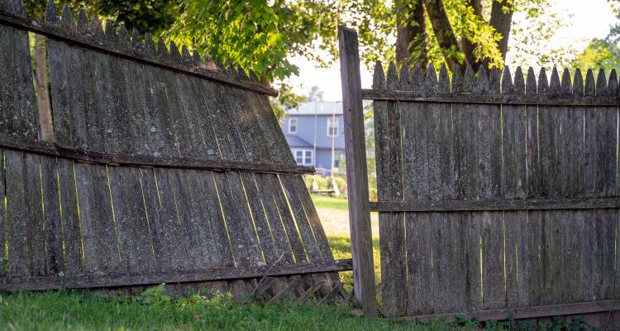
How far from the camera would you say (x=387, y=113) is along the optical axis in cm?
566

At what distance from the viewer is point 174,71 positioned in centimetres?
577

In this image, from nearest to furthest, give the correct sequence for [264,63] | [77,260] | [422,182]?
[77,260] < [422,182] < [264,63]

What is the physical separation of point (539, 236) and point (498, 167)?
2.74ft

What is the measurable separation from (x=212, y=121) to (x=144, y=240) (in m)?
1.40

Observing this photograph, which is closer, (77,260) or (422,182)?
(77,260)

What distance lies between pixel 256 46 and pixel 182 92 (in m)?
2.06

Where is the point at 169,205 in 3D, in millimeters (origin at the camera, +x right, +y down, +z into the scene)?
(-1240, 355, 5312)

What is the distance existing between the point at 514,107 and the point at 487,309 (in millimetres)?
2012

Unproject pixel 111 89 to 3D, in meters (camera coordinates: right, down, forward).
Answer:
(-1.75, -0.66, 5.28)

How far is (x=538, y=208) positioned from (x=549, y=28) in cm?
894

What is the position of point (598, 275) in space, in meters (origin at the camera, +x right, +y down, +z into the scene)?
(2.99, 1.14, 6.23)

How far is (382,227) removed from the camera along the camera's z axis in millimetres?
5594

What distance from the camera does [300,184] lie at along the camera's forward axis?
6324mm

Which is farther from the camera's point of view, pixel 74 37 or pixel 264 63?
pixel 264 63

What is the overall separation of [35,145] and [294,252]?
2528mm

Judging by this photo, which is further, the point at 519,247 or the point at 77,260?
the point at 519,247

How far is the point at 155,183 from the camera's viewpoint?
5.30 m

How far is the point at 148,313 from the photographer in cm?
428

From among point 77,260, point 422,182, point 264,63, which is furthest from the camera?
point 264,63

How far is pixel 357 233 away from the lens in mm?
5422

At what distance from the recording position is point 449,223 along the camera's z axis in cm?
582

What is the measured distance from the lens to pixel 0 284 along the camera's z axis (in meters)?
4.40
